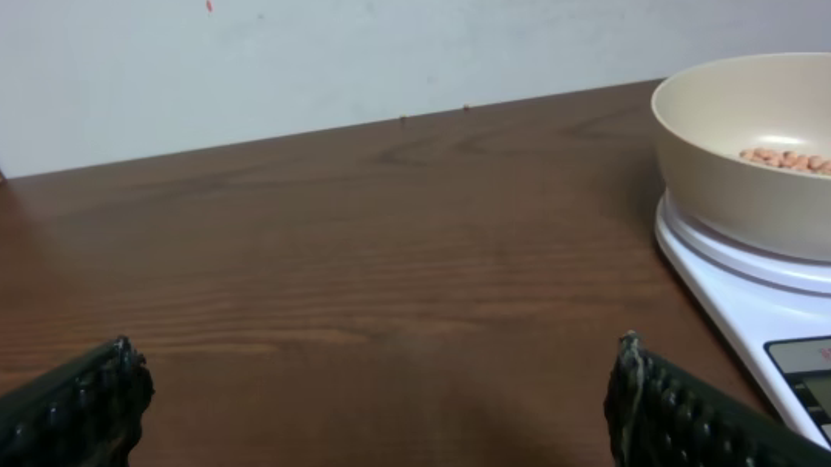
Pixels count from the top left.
> Right or left: which way to slide the gripper toward the bowl at pixel (776, 102)?
right
> What is the depth gap between the gripper fingertips and the scale at pixel (787, 304), along the approach direction only?
approx. 139 millimetres
> Determine whether the scale at pixel (787, 304) is positioned to the right of the gripper in the frame.
yes
> depth from camera for the bowl at pixel (776, 102)
approx. 338 millimetres
